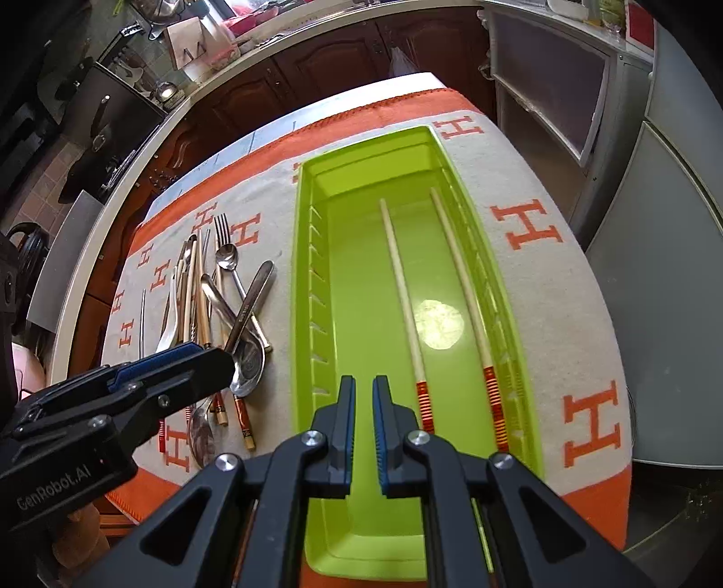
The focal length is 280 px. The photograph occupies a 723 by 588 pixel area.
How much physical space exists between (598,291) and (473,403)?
124mm

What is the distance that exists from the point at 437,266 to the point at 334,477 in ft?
0.52

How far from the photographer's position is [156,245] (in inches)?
14.55

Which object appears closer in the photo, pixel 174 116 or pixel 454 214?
pixel 454 214

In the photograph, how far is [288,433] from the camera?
178mm

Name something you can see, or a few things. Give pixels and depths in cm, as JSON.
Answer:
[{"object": "lime green tray", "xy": [311, 253], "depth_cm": 19.4}]

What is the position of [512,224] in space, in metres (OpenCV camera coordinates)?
(0.115, -0.067, 0.182)

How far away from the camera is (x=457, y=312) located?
0.564ft

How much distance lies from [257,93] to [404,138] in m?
0.93

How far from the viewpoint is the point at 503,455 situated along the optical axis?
0.07 m

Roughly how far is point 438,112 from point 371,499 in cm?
38.7

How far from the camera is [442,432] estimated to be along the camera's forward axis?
0.15 meters

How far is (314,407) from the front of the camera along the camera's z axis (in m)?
0.15

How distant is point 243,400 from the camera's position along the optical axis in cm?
20.0

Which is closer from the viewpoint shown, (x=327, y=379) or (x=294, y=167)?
(x=327, y=379)

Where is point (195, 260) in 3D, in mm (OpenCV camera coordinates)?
(-201, -62, 285)

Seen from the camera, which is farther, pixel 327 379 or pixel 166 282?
pixel 166 282

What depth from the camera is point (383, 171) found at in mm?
229
